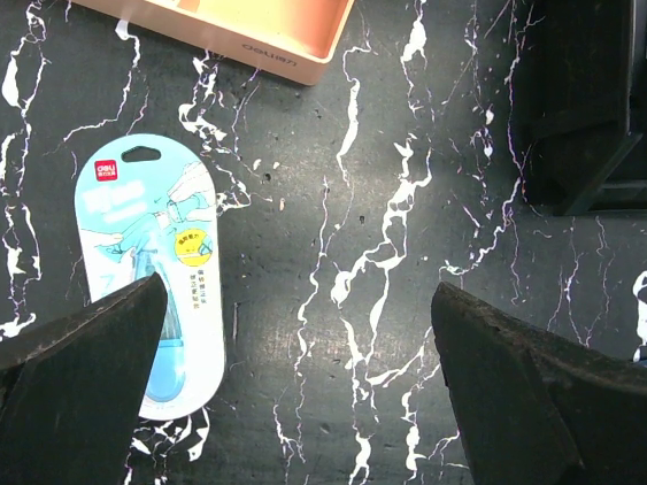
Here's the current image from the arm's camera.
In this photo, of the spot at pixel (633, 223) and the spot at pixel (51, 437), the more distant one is the spot at pixel (633, 223).
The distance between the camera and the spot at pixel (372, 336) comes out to 290 mm.
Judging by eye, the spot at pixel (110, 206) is 255 mm from the camera.
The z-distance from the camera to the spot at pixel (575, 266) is 312 mm.
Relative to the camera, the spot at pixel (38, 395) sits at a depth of 77 mm.
